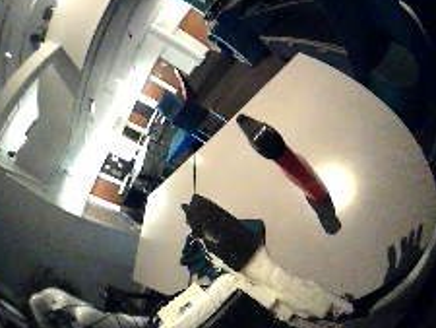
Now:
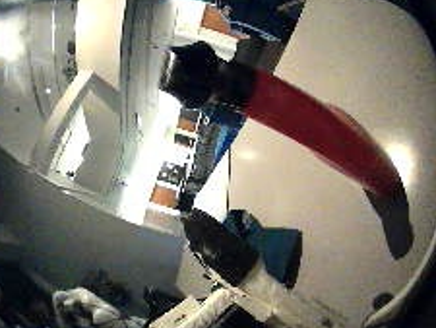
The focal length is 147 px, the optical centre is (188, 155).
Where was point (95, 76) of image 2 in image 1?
[62, 51]
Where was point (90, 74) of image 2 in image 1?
[56, 47]
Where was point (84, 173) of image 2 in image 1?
[26, 155]
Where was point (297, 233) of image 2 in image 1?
[260, 220]
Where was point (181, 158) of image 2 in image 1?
[128, 152]
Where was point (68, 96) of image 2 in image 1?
[28, 66]
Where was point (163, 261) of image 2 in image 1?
[109, 256]
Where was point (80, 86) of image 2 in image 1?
[43, 58]
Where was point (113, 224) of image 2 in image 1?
[56, 215]
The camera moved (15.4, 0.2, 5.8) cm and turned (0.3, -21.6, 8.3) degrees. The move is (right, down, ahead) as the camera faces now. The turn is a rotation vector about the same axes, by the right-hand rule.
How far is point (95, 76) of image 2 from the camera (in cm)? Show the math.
Match in image 1: (62, 51)
Lens distortion: too large to triangulate
Depth ≈ 304.4 cm
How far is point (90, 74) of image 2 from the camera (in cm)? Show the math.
Match in image 1: (56, 47)
Lens distortion: too large to triangulate
Depth ≈ 292.9 cm
